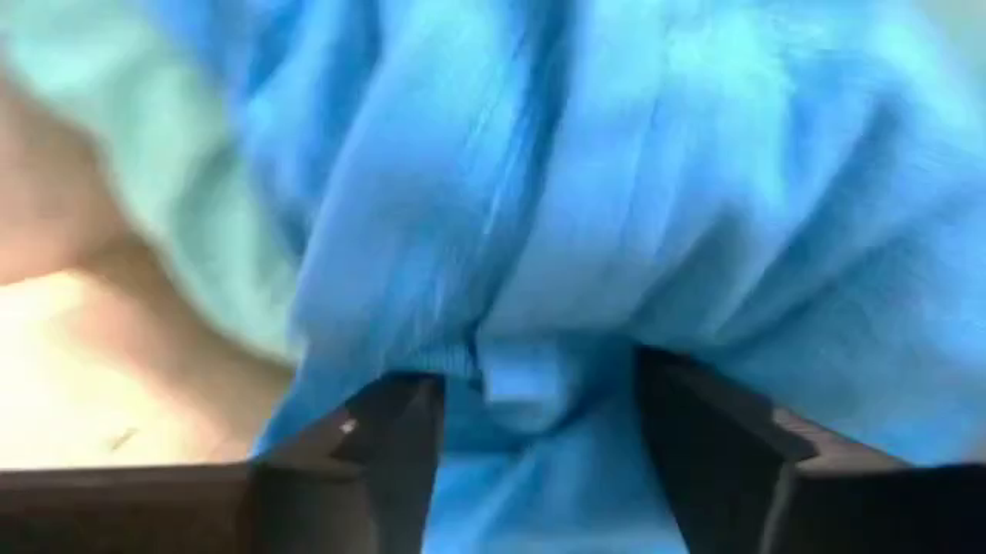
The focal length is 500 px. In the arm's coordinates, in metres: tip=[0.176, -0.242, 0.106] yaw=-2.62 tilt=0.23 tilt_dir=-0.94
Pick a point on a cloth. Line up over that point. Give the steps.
Cloth: pixel (524, 377)
Where the gripper would land: (551, 364)
Error right in the picture ≈ -0.006 m
Error up in the picture ≈ 0.005 m, after correcting for the viewing angle (in raw pixels, the point is below the landing spot)
Picture right, in the arm's axes = (cos(yaw), sin(yaw)) = (cos(-2.62), sin(-2.62)) = (-0.867, -0.498)
Picture up, in the arm's axes = (-sin(yaw), cos(yaw)) = (0.498, -0.867)
Move = error right × picture right + error up × picture up = -0.006 × (-0.867, -0.498) + 0.005 × (0.498, -0.867) = (0.008, -0.001) m
Target = tip + move = (0.176, -0.242) + (0.008, -0.001) = (0.184, -0.243) m
Distance to move = √(0.008² + (-0.001)²) = 0.008 m
Already lined up (within 0.02 m)? 0.008 < 0.02, so yes
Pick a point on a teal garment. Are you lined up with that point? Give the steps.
Teal garment: pixel (617, 202)
Where the gripper would land: (551, 364)
Error right in the picture ≈ 0.007 m
Error up in the picture ≈ 0.034 m
Picture right, in the arm's axes = (cos(yaw), sin(yaw)) = (cos(-2.62), sin(-2.62)) = (-0.867, -0.498)
Picture up, in the arm's axes = (-sin(yaw), cos(yaw)) = (0.498, -0.867)
Move = error right × picture right + error up × picture up = 0.007 × (-0.867, -0.498) + 0.034 × (0.498, -0.867) = (0.011, -0.033) m
Target = tip + move = (0.176, -0.242) + (0.011, -0.033) = (0.187, -0.275) m
Distance to move = √(0.011² + (-0.033)²) = 0.035 m
Lined up (within 0.02 m)? 0.035 ≥ 0.02, so no
